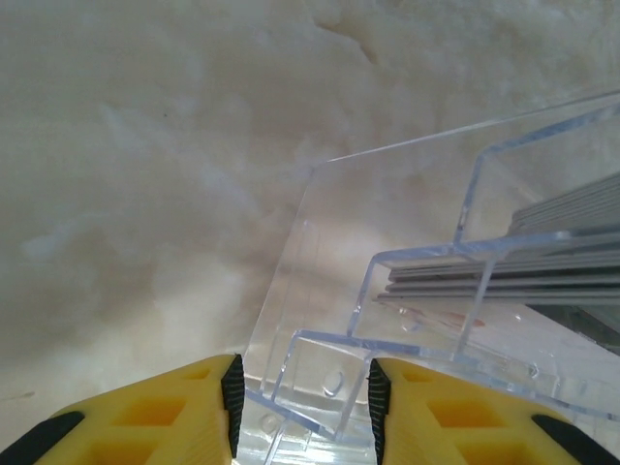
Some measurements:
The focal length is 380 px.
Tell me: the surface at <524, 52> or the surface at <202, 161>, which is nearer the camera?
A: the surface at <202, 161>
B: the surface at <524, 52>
A
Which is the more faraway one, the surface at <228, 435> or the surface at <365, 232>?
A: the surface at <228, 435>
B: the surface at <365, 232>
B
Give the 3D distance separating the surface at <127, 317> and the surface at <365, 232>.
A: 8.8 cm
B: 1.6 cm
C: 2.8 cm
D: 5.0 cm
A
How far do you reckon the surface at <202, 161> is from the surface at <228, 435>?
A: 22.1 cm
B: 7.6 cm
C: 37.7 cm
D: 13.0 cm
B
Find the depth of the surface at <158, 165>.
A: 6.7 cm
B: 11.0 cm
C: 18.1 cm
B
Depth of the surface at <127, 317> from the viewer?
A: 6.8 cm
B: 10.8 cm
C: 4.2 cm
B
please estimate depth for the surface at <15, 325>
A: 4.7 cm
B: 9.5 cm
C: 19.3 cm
B
